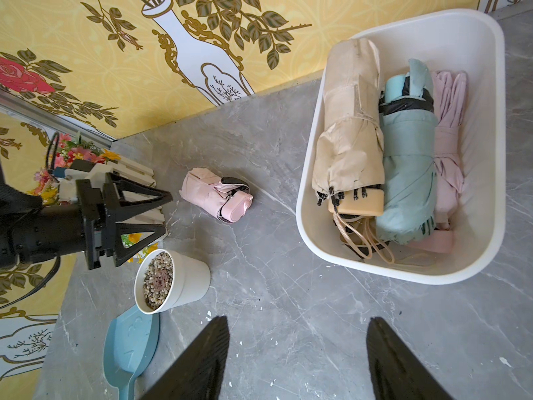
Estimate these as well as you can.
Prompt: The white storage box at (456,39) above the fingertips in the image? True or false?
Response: True.

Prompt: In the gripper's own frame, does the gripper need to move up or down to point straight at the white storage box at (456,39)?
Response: It's up in the gripper's frame.

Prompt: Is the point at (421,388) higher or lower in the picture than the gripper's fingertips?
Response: In the picture, the point at (421,388) appears lower than the gripper's fingertips.

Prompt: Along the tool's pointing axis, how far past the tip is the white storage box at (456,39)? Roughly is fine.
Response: The white storage box at (456,39): 8 inches.

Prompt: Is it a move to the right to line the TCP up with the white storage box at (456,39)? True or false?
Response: true

